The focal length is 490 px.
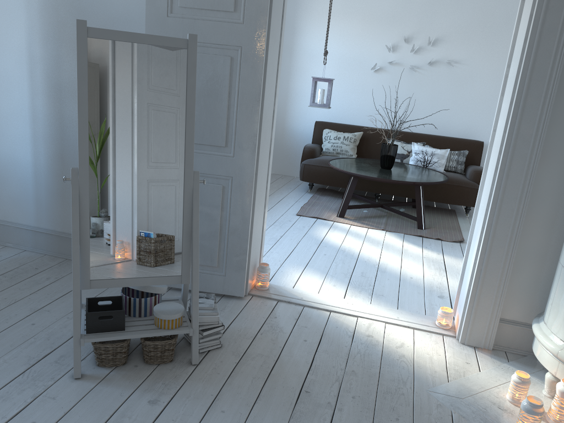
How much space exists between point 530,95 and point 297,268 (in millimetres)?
1929

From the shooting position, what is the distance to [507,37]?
5.87 metres

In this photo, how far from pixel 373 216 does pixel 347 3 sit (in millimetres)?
2896

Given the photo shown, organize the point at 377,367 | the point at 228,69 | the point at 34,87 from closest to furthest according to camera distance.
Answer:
the point at 377,367 < the point at 228,69 < the point at 34,87

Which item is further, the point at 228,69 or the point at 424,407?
the point at 228,69

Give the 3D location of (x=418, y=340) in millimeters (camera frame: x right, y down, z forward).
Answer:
(774, 683, 2773)

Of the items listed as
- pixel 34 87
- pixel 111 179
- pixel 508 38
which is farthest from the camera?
pixel 508 38

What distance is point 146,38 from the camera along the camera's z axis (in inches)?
81.1

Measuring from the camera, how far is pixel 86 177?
6.85 feet

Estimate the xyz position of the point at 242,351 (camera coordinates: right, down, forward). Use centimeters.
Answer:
(-20, 67, 248)

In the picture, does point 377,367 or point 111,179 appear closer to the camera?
point 111,179

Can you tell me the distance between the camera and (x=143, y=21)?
2.85m

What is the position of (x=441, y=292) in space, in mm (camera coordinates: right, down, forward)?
(1134, 514, 3473)

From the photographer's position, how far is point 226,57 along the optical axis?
2.65 m

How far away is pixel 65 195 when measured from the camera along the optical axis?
330 centimetres

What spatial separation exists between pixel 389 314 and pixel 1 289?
2.31m

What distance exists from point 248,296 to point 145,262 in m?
0.99

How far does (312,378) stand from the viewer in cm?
232

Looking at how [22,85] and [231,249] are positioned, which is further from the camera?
[22,85]

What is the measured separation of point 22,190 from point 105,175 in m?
1.62

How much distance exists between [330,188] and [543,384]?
13.9ft

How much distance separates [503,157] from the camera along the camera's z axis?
2492mm

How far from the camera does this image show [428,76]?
6.20 m
